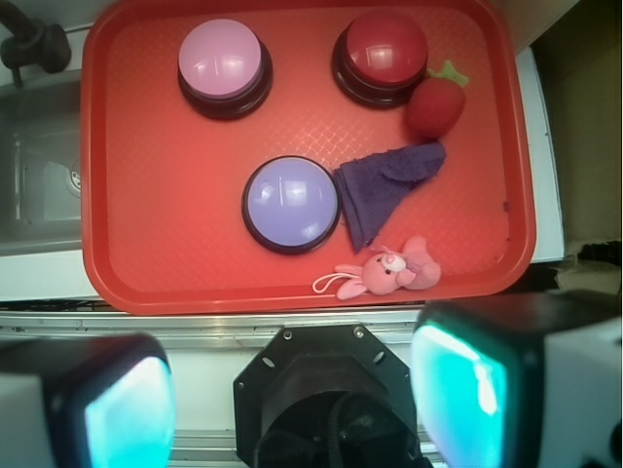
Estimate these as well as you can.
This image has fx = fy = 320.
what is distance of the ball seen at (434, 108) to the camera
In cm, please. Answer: 26.2 cm from the camera.
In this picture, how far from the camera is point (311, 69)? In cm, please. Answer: 30.1 cm from the camera.
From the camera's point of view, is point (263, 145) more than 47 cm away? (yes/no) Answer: No.
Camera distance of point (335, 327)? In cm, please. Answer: 27.3 cm.
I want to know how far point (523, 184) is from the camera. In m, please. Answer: It's about 0.286 m away.
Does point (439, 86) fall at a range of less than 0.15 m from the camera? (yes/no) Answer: No.
